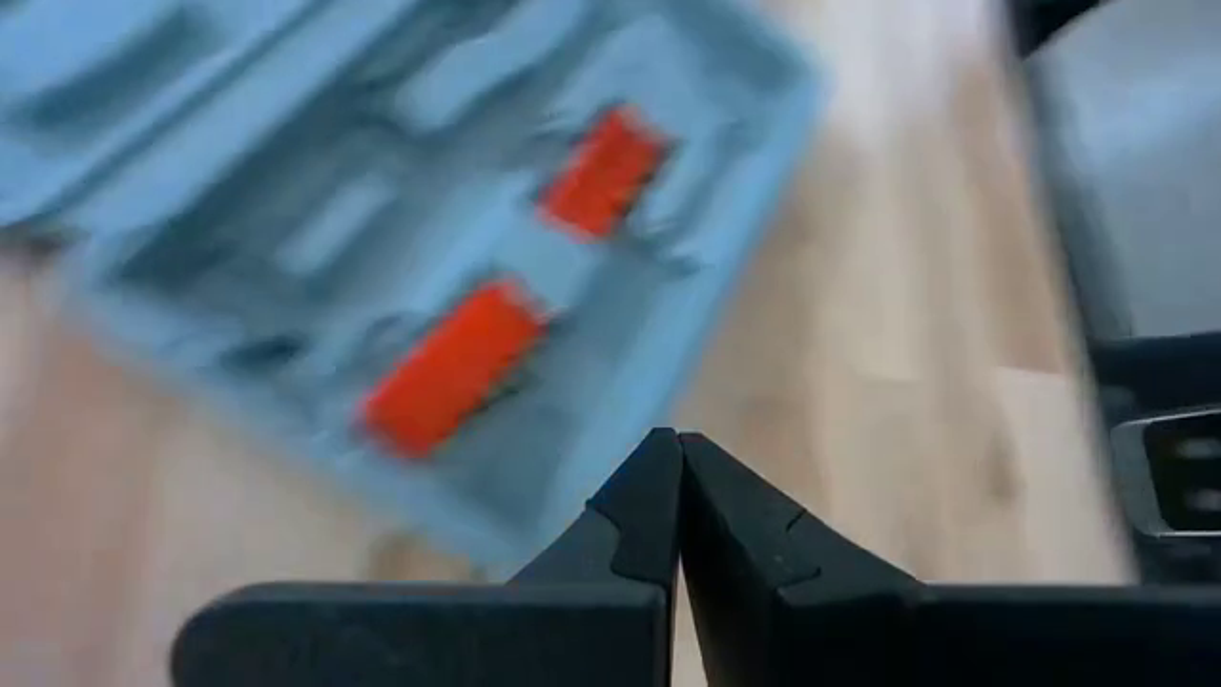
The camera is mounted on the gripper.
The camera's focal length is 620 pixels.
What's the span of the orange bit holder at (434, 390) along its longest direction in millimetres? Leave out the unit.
52
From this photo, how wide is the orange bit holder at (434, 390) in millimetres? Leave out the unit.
21
